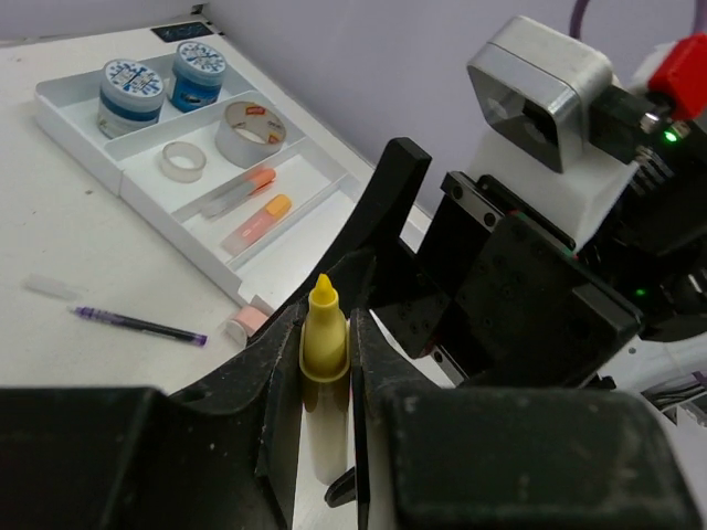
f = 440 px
**If you stretched a string from pixel (334, 230) straight to pixel (563, 239), how long would it be? [centimetres] Use a full sentence.**
A string stretched from pixel (334, 230) to pixel (563, 239) would measure 44.4 centimetres.

**Camera-to-pixel (499, 87) range? [centimetres] Use a full sentence.**
The z-distance from the camera to pixel (499, 87) is 14.2 centimetres.

**What's the range from the camera to pixel (536, 345)? [centimetres] Use a full sentence.**
Along the camera's viewing axis, pixel (536, 345) is 15.0 centimetres out.

**Order pixel (563, 239) and pixel (141, 495) by distance to the camera: which is closest? Use a full sentence.**
Of pixel (563, 239) and pixel (141, 495), the one in front from the camera's view is pixel (141, 495).

**If I'm looking through this camera, how far away is pixel (245, 426)? [centimetres] Use a full sentence.**
The estimated depth of pixel (245, 426) from the camera is 7.3 centimetres.

**Any idea how far pixel (141, 495) is from pixel (245, 426)? [centimetres] Use a full sentence.**
Pixel (245, 426) lies at a distance from pixel (141, 495) of about 3.1 centimetres.

